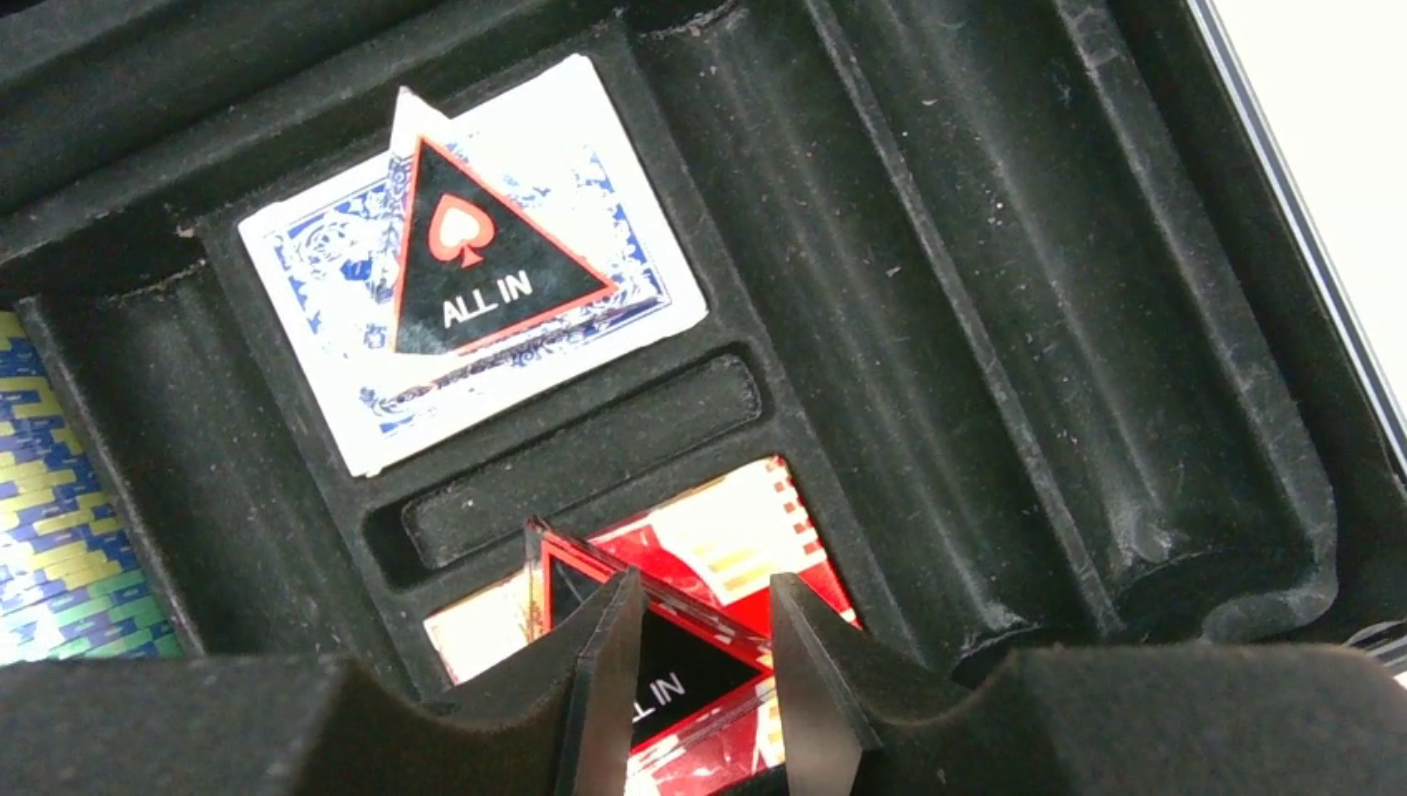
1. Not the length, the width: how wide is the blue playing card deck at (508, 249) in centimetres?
9
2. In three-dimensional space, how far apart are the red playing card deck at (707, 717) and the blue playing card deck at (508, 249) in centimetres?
11
